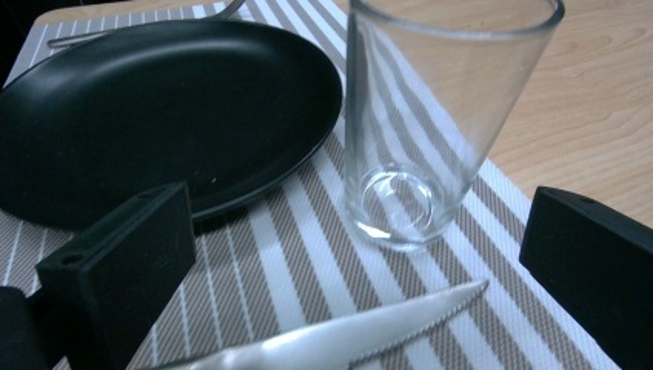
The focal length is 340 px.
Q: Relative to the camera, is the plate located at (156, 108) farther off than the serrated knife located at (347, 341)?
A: Yes.
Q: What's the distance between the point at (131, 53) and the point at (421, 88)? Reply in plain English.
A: Close to 25.1 centimetres.
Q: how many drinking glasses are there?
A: just one
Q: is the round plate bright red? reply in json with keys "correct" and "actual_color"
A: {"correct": false, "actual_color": "black"}
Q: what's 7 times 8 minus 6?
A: it's 50
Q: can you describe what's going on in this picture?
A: it's a place setting seen from a gripper's camera, with a dark plate, a clear empty glass and a knife with a serrated edge on a striped placemat. a thin metal utensil is partly visible behind the plate, and there's a light wood surface on the right. two black gripper fingers poke in from the sides.
